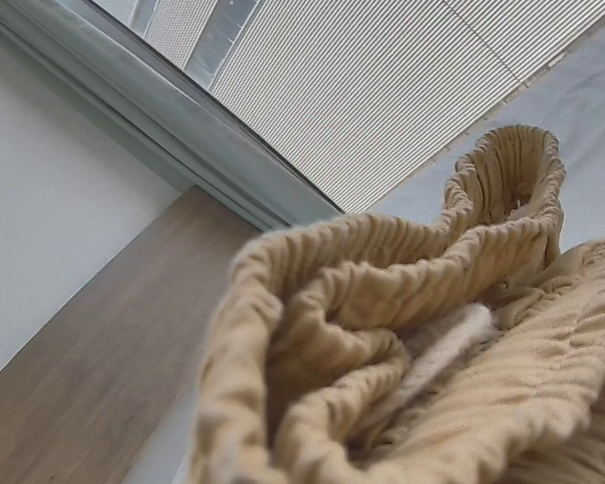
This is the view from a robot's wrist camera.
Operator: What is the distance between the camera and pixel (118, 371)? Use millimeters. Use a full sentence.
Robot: The distance between the lens and pixel (118, 371) is 844 mm.
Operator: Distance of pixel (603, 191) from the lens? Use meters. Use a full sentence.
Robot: Seen from the camera, pixel (603, 191) lies at a depth of 0.351 m.
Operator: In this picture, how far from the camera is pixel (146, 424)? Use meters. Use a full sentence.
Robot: Along the camera's viewing axis, pixel (146, 424) is 0.814 m out.
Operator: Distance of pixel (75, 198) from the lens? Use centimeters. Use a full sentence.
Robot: The camera sees pixel (75, 198) at a depth of 108.2 cm.
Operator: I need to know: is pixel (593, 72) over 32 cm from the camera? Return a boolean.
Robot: true
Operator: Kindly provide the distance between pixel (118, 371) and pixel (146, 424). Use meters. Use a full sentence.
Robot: The direct distance between pixel (118, 371) and pixel (146, 424) works out to 0.152 m.
